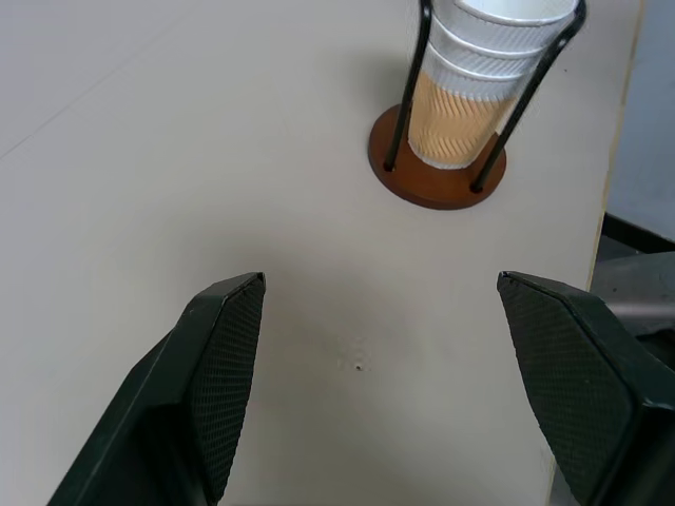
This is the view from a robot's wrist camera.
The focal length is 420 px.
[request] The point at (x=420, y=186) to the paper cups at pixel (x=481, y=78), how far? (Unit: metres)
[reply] 0.090 metres
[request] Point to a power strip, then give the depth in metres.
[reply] power strip not found
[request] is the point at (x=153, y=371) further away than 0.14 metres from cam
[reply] no
